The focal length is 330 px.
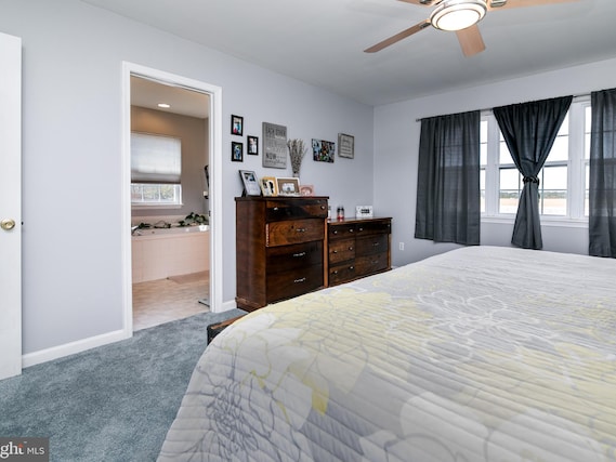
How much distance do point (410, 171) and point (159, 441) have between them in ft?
14.3

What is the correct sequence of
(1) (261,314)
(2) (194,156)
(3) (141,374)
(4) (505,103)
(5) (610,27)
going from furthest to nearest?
1. (2) (194,156)
2. (4) (505,103)
3. (5) (610,27)
4. (3) (141,374)
5. (1) (261,314)

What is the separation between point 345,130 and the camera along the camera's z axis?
4.79m

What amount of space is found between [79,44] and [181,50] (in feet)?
2.66

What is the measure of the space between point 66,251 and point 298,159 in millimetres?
2490

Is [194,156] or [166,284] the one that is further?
[194,156]

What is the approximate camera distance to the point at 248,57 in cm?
347

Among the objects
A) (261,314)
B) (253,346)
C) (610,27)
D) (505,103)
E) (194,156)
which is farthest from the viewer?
(194,156)

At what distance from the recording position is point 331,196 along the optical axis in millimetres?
4635

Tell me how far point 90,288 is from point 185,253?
2708mm

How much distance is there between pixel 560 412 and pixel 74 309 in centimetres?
293

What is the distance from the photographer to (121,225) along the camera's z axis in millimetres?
2741

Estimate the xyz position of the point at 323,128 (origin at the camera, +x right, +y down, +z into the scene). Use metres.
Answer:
(0.21, -1.36, 4.43)

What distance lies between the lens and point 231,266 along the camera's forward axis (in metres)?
3.49

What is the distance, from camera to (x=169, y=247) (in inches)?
201

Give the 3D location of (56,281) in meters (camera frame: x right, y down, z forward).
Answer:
(-1.79, 0.36, 2.46)

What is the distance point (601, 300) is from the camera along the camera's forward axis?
123cm

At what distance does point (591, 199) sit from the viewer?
3.40 metres

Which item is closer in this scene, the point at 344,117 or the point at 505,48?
the point at 505,48

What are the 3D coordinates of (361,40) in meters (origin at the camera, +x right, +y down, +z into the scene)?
(0.49, -1.75, 3.05)

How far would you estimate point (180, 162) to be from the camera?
5921 mm

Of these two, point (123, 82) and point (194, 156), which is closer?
point (123, 82)

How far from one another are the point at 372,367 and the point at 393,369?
0.05 meters
